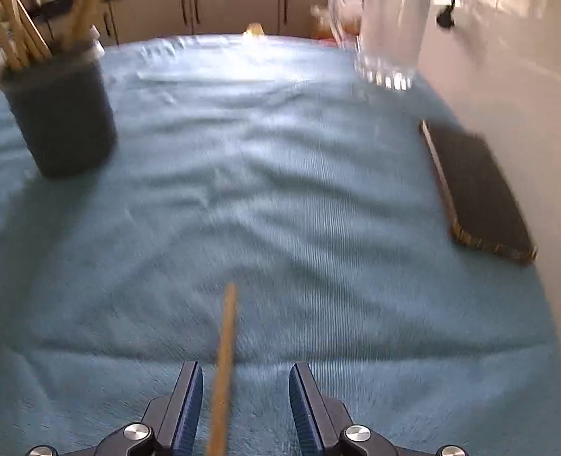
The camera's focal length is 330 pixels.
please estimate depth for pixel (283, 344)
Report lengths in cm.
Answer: 14.1 centimetres
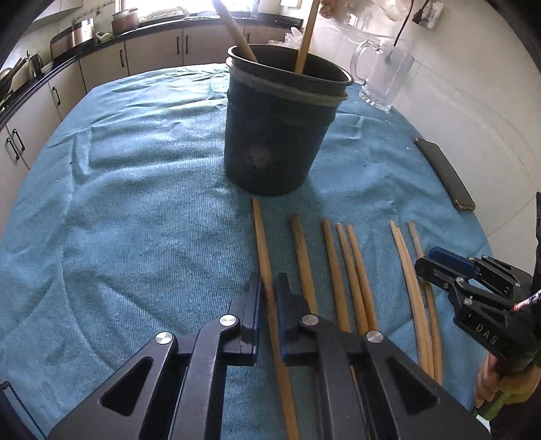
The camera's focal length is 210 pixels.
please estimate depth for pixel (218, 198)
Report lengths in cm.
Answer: 15.7 centimetres
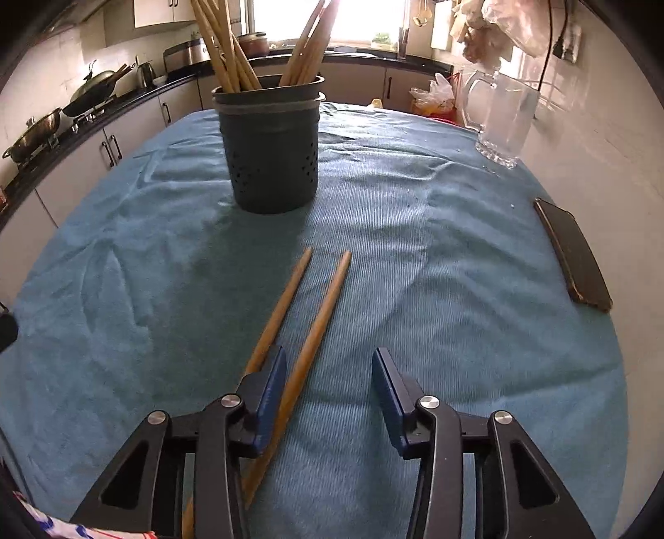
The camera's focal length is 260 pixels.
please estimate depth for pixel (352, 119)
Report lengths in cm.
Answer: 34.6 centimetres
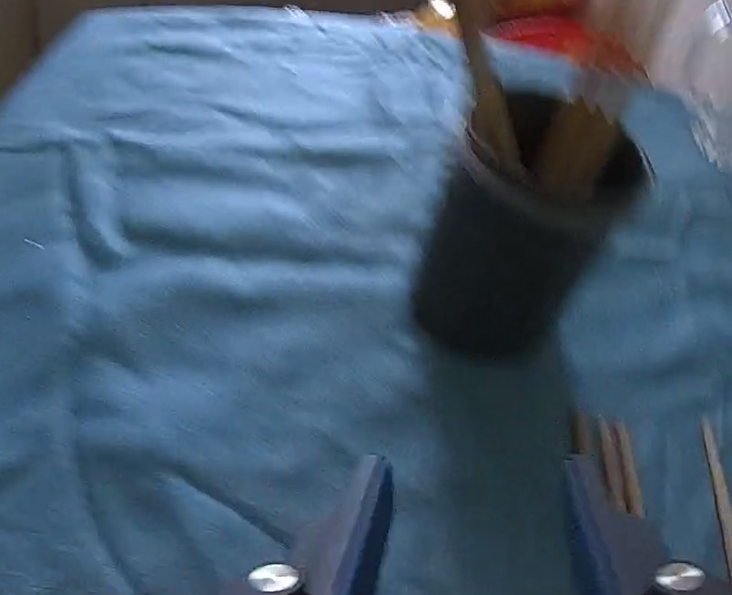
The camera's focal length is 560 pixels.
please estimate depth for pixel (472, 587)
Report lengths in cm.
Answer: 18.2 centimetres
